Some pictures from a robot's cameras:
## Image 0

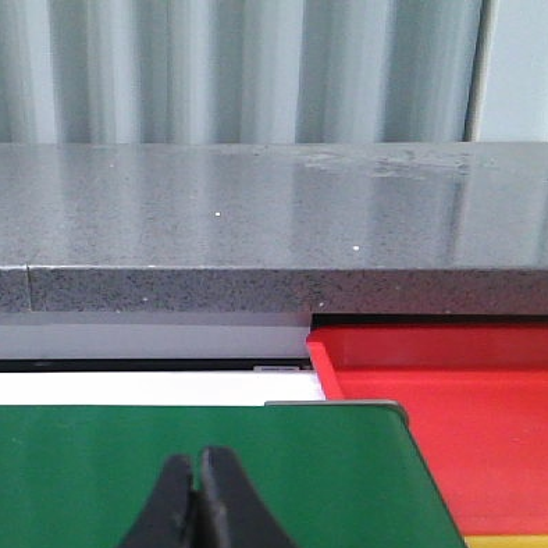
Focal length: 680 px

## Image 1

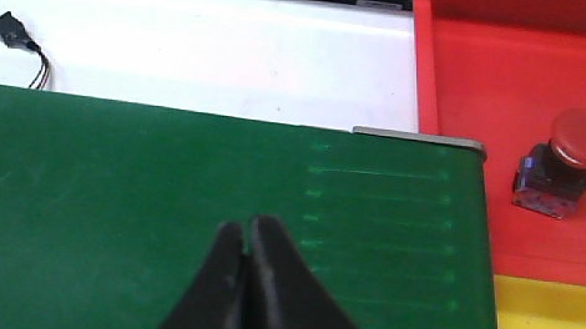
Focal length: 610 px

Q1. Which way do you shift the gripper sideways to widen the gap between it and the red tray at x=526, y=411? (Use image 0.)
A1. Left

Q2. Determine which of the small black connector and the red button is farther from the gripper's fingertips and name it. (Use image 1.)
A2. The small black connector

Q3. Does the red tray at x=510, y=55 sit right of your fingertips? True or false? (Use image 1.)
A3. True

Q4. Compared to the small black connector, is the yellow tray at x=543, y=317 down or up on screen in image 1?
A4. Down

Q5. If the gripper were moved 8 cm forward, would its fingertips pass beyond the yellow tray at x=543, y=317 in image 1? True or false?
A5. False

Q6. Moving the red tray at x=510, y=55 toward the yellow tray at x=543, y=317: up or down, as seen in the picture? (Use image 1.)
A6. Down

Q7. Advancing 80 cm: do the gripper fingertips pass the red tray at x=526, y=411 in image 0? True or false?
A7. True

